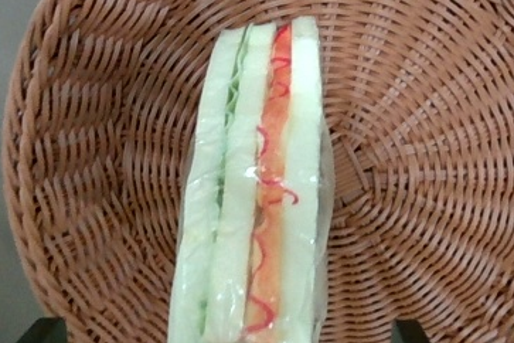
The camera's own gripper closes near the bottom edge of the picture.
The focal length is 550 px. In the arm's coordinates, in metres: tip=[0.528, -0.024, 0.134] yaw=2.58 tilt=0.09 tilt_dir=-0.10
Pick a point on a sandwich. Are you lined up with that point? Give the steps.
Sandwich: at (249, 224)
Spot straight below the gripper: (241, 301)
Error right in the image ~ 0.000 m
Error up in the image ~ 0.020 m
Image right, in the arm's axes = (cos(yaw), sin(yaw)) = (cos(2.58), sin(2.58)) = (-0.846, 0.533)
Image up, in the arm's axes = (-sin(yaw), cos(yaw)) = (-0.533, -0.846)
Move = error right * image right + error up * image up = 0.000 * (-0.846, 0.533) + 0.020 * (-0.533, -0.846) = (-0.011, -0.017) m
New position = tip + move = (0.528, -0.024) + (-0.011, -0.017) = (0.517, -0.041) m
Length of the move = sqrt((-0.011)**2 + (-0.017)**2) = 0.02025 m
Lined up (within 0.02 m)? 0.02025 >= 0.02, so no
